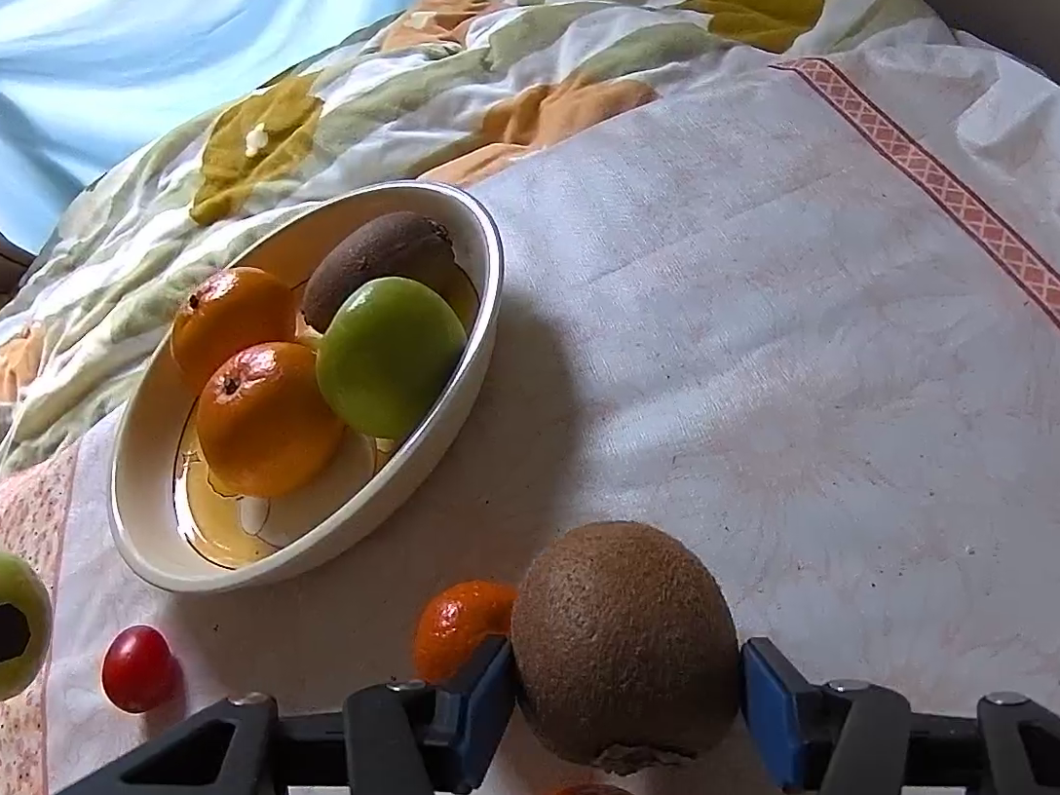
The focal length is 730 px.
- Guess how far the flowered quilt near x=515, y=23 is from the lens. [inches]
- The camera is 28.4 in from the flowered quilt near x=515, y=23.
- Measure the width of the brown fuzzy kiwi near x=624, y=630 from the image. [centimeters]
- That'd be about 4.1 cm.
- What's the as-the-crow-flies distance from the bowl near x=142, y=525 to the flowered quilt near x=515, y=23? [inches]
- Close to 28.8 in.
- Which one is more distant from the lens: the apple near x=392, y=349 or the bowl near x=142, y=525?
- The bowl is farther.
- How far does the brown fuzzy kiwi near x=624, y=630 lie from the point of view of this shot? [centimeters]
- Maybe 12.6 cm.
